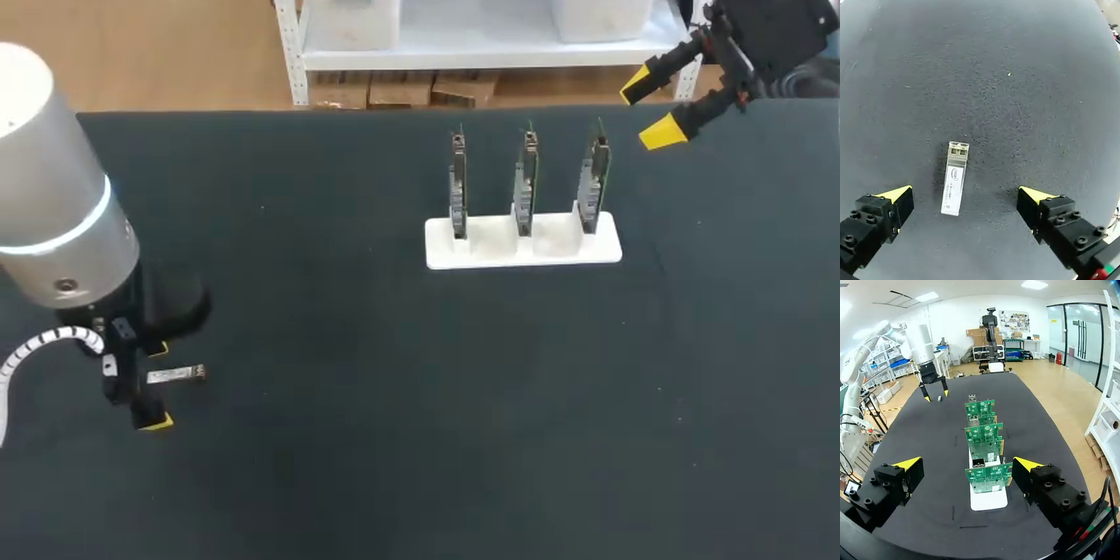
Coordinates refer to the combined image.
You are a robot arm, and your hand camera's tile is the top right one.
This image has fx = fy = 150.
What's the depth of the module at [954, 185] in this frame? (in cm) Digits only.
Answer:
10.2
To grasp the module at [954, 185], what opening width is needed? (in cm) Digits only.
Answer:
1.4
